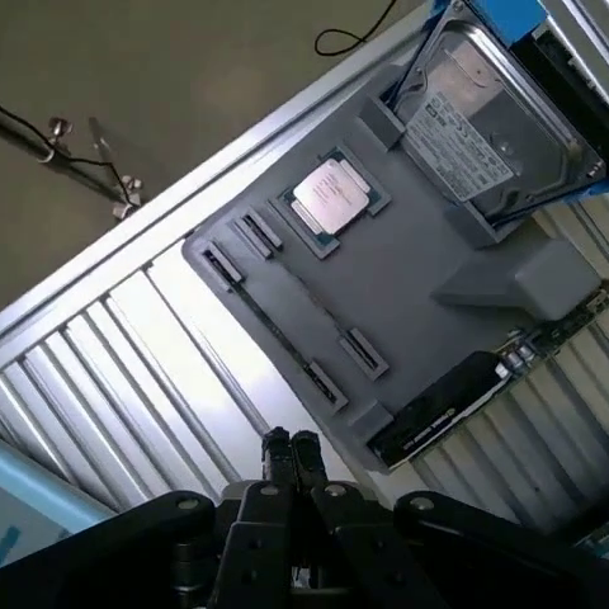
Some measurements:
Is the processor at (330, 197)'s width under 2 centimeters?
[A] No [B] Yes
A
how far away is the grey parts tray at (416, 254) from the camera in this shot
[A] 34.9 centimeters [B] 65.8 centimeters [C] 18.5 centimeters [D] 9.8 centimeters
A
What's the depth to the hard drive at (492, 121)?
[A] 11.7 centimeters [B] 23.7 centimeters
B
